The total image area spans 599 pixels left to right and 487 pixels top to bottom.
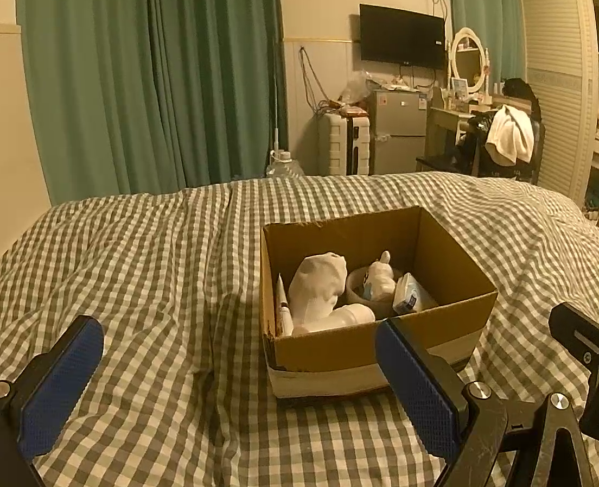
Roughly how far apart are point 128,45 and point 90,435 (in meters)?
1.964

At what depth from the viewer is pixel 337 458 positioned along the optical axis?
245 mm

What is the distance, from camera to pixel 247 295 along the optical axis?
444 millimetres

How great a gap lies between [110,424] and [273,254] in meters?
0.272

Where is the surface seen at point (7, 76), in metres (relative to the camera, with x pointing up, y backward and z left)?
(0.410, -0.504, 0.698)

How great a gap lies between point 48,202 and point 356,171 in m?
1.793

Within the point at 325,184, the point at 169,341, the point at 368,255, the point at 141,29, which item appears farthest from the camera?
the point at 141,29

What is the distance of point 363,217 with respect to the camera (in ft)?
1.380

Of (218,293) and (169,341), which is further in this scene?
(218,293)

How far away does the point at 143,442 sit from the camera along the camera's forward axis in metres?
0.201

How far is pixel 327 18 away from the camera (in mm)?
2019

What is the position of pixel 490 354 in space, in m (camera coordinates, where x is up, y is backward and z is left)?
(-0.126, -0.321, -0.223)

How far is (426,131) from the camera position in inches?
86.34

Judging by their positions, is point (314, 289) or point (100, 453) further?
point (314, 289)

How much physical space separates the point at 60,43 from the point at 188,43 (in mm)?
1316

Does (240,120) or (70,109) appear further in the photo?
(240,120)

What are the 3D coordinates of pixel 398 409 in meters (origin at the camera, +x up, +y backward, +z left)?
(-0.162, -0.292, -0.103)

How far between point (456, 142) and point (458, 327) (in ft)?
7.140

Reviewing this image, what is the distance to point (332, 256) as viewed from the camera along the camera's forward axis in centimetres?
39.6

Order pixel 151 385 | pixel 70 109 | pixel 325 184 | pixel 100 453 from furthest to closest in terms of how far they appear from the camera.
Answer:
pixel 70 109
pixel 325 184
pixel 151 385
pixel 100 453

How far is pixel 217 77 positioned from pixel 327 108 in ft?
2.645

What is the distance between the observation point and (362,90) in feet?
7.093

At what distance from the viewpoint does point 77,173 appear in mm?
1063
